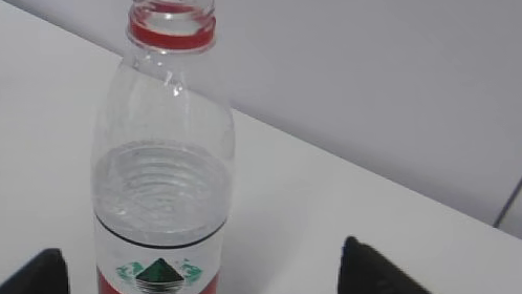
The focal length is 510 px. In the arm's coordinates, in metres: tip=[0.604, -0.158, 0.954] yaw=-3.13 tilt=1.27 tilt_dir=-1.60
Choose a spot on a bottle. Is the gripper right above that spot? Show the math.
Bottle: pixel (164, 140)
Spot straight below the gripper: below the picture
Gap right in the picture ≈ -0.011 m
Gap up in the picture ≈ 0.081 m
Picture right, in the arm's axes = (cos(yaw), sin(yaw)) = (cos(-3.13), sin(-3.13)) = (-1.000, -0.012)
Picture up, in the arm's axes = (-sin(yaw), cos(yaw)) = (0.012, -1.000)
Move = gap right · picture right + gap up · picture up = -0.011 · (-1.000, -0.012) + 0.081 · (0.012, -1.000) = (0.012, -0.081) m
Goal = tip + move = (0.604, -0.158) + (0.012, -0.081) = (0.616, -0.239) m
Length of the move = √(0.012² + (-0.081)²) = 0.082 m
Lined up (within 0.02 m)? 0.082 ≥ 0.02, so no
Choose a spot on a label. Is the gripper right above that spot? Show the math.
Label: pixel (157, 290)
Spot straight below the gripper: below the picture
Gap right in the picture ≈ -0.006 m
Gap up in the picture ≈ 0.061 m
Picture right, in the arm's axes = (cos(yaw), sin(yaw)) = (cos(-3.13), sin(-3.13)) = (-1.000, -0.012)
Picture up, in the arm's axes = (-sin(yaw), cos(yaw)) = (0.012, -1.000)
Move = gap right · picture right + gap up · picture up = -0.006 · (-1.000, -0.012) + 0.061 · (0.012, -1.000) = (0.007, -0.061) m
Goal = tip + move = (0.604, -0.158) + (0.007, -0.061) = (0.611, -0.219) m
Length of the move = √(0.007² + (-0.061)²) = 0.061 m
Lined up (within 0.02 m)? 0.061 ≥ 0.02, so no
